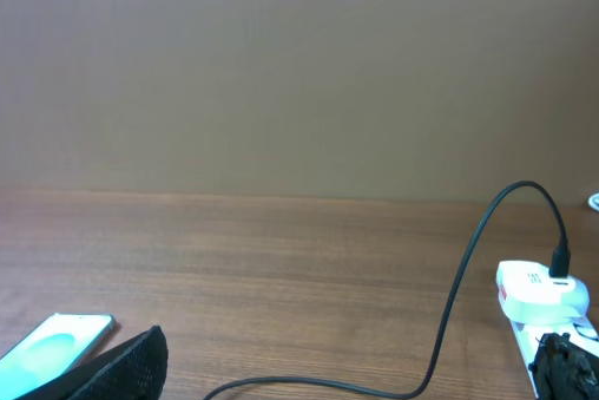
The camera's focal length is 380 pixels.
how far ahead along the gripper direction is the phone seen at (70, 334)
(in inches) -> around 7.7 inches
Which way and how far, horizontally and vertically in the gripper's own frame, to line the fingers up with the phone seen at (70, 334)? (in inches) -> left 10.2 inches, down 7.0 inches
